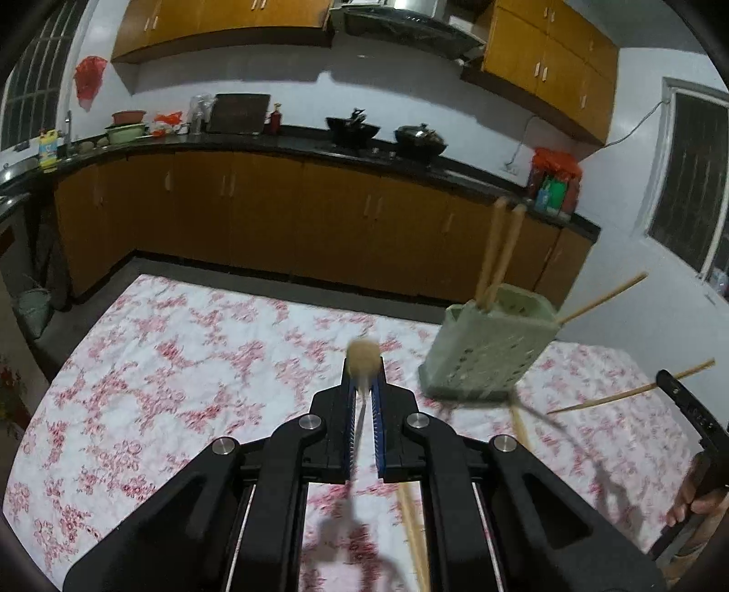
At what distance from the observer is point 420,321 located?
5.124 ft

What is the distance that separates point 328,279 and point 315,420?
1530mm

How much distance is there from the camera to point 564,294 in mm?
1686

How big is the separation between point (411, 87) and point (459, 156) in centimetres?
59.3

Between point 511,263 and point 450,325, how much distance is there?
4.959 ft

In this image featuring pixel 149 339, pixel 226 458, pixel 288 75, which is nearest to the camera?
pixel 226 458

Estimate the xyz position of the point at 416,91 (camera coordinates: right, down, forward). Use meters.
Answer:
(0.349, -1.347, 1.476)

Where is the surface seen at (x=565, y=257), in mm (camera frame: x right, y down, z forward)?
(1355, -257, 1523)

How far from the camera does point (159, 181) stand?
1.189 m

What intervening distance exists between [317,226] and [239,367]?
3.933 feet

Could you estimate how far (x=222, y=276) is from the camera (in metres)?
1.519

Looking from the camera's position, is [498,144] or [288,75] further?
[498,144]

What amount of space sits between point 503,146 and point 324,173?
4.481 ft

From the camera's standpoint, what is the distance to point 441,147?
1.390 meters

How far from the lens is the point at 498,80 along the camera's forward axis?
1.185m

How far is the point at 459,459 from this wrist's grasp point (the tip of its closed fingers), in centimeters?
7.6

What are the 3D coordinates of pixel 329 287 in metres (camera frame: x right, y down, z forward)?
(-0.200, -0.048, 1.644)

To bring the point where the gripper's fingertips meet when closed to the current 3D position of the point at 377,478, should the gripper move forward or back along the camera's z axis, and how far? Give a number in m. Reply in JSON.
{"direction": "forward", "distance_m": 0.097}

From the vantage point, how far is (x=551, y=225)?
140.6 cm

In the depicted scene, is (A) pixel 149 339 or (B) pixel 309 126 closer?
(A) pixel 149 339

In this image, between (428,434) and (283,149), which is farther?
(283,149)

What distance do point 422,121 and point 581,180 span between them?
1.330m

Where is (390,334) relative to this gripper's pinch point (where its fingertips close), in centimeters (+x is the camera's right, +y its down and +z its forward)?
(4.0, 2.3, 28.6)

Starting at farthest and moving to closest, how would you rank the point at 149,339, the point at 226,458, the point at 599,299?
the point at 149,339
the point at 599,299
the point at 226,458

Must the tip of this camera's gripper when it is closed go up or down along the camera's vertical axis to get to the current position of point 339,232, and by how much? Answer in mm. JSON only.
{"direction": "up", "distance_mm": 361}

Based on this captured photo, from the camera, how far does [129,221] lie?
1.267 meters

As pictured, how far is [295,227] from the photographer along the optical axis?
4.614 ft
